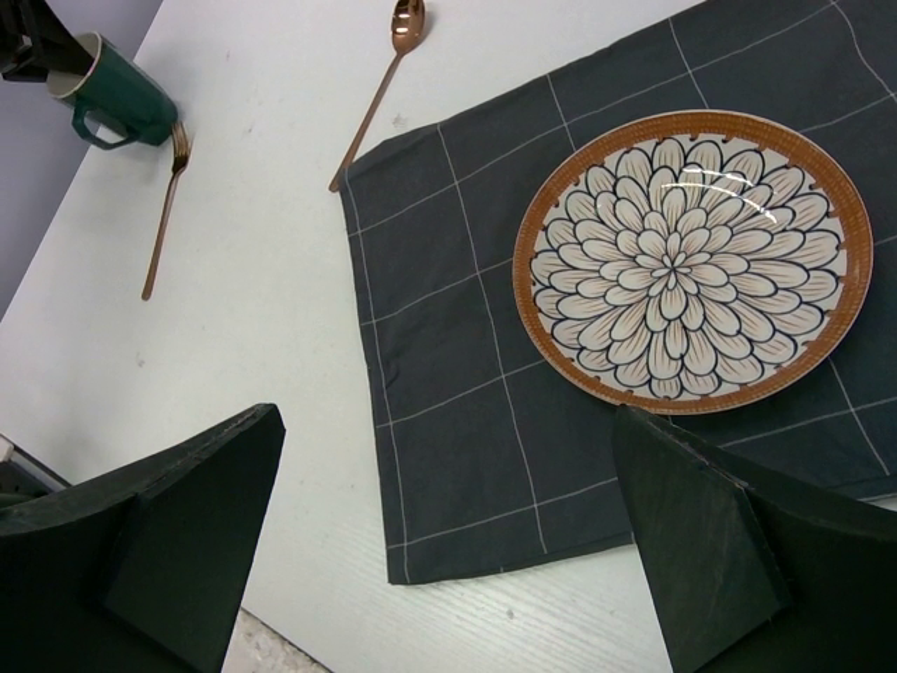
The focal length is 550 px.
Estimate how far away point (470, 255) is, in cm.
43.5
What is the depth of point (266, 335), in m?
0.50
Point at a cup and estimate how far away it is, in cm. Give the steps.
Pixel: (117, 94)
Edge pixels: (80, 135), (138, 68)
Size in pixels = √((138 - 80)² + (135 - 68)²) = 89 px
True size ≈ 9.8 cm
Distance = focal length · true size / size in pixels = 550 · 9.8 / 89 = 60.6 cm
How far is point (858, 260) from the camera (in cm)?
30.1
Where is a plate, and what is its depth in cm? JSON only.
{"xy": [693, 253], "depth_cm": 36.2}
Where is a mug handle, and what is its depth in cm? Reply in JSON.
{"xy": [81, 108], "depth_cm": 57.7}
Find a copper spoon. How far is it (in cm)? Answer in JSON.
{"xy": [402, 35], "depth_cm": 52.9}
